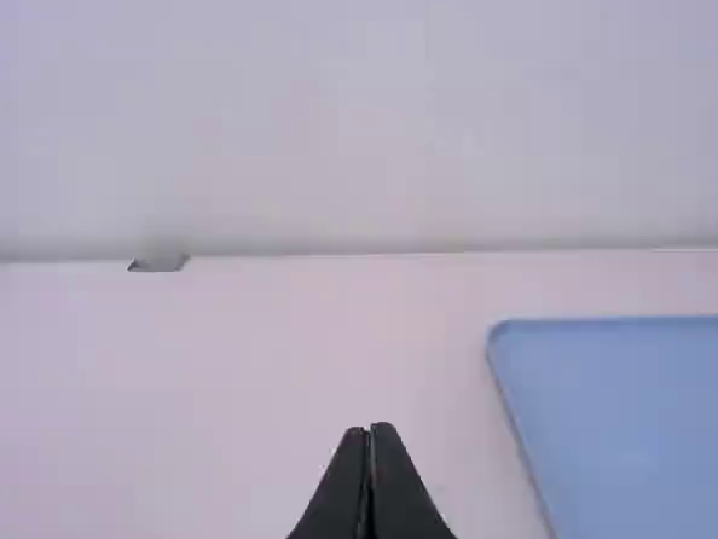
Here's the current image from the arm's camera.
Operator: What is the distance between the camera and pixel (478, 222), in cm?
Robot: around 58.3 centimeters
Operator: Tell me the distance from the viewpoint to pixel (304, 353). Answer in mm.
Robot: around 424 millimeters
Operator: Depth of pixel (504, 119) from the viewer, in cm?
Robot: around 52.3 centimeters
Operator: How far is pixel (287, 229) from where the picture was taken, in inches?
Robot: around 23.3 inches
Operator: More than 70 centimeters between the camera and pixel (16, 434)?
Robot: no
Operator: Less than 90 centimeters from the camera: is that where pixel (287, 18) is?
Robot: yes
